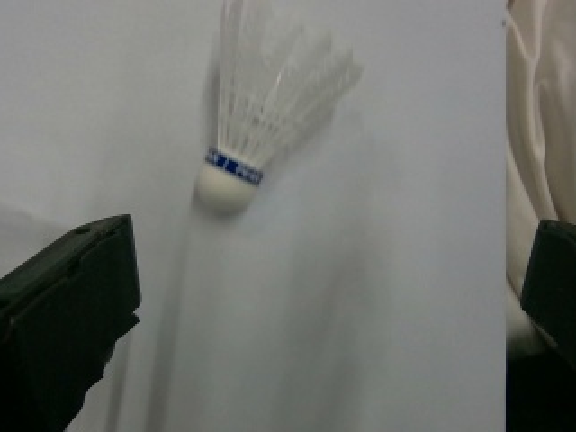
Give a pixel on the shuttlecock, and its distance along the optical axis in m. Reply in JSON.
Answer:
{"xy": [270, 108], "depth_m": 0.151}

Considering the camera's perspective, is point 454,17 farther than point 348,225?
Yes

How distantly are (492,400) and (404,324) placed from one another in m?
0.050

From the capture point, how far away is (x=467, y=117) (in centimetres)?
19.4

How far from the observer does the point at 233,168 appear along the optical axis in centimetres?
15.7

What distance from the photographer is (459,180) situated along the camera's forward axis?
0.188 m

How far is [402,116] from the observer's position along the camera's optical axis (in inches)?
7.63

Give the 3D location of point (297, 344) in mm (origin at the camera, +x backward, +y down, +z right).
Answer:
(-171, 56, 4)

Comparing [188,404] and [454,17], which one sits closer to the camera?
[188,404]

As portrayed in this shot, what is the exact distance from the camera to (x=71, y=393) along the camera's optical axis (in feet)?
0.222

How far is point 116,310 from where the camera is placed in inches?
3.18

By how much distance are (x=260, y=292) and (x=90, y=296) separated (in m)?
0.107

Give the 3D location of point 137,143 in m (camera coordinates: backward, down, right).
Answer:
(-0.189, -0.035, -0.072)

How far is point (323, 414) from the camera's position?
0.166 m

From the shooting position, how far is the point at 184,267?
17.7 cm

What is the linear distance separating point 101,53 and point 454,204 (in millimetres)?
191

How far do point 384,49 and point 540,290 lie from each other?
0.511ft

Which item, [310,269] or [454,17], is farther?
[454,17]
